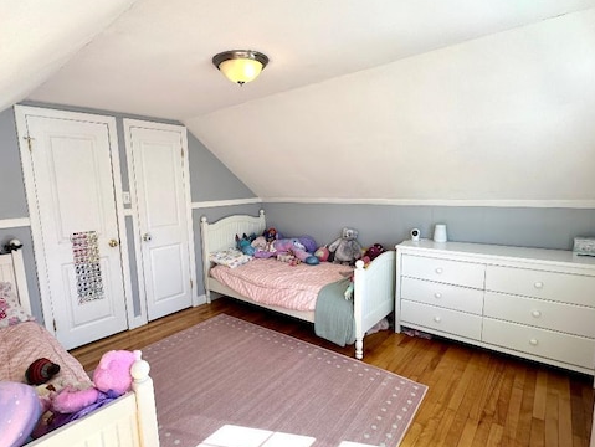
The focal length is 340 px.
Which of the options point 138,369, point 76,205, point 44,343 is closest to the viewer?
point 138,369

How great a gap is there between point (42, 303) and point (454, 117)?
349 cm

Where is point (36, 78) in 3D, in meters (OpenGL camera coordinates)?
(-1.45, 0.80, -1.80)

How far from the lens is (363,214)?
12.7 ft

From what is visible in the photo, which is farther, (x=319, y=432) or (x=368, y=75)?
(x=368, y=75)

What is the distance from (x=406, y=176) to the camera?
3.24m

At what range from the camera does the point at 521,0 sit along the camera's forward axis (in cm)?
160

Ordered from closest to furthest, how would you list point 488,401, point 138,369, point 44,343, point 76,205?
1. point 138,369
2. point 44,343
3. point 488,401
4. point 76,205

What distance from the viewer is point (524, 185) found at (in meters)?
2.85

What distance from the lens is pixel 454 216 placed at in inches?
130

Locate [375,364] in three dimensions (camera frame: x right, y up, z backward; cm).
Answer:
(58, -107, -265)

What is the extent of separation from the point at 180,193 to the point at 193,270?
2.90 feet

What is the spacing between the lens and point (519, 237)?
3038mm

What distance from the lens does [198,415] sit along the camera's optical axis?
2.05 meters

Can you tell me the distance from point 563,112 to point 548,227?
1069 millimetres

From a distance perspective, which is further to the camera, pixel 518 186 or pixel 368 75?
pixel 518 186

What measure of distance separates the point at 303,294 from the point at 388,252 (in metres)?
0.87

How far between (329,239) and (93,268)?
2532mm

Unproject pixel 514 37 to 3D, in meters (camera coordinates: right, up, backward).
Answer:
(1.11, 0.96, -1.92)

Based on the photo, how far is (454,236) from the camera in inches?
130

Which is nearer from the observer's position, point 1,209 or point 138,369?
point 138,369

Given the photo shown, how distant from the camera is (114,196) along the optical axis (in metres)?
3.08

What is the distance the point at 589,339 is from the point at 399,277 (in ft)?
4.15
